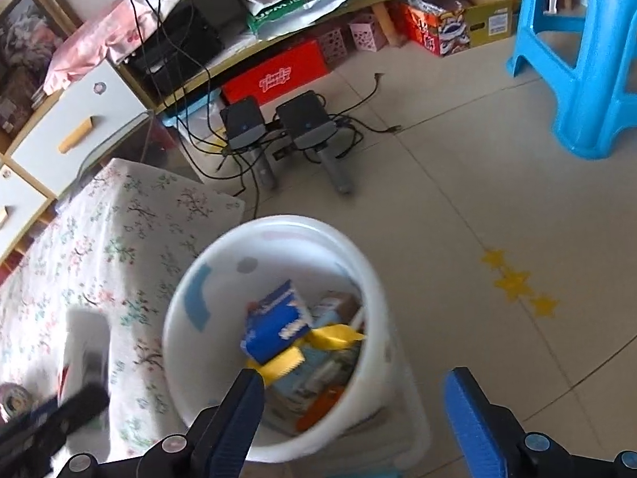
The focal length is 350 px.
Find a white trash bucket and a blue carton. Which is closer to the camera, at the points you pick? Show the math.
White trash bucket: pixel (257, 256), depth ≈ 30.9 cm
Blue carton: pixel (279, 320), depth ≈ 27.8 cm
Compare the depths: 27.8 < 30.9
Closer to the camera: blue carton
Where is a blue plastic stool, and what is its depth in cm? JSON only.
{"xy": [595, 120], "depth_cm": 50.2}
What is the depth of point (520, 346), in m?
0.48
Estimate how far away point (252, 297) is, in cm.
34.5
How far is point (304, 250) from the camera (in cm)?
30.1
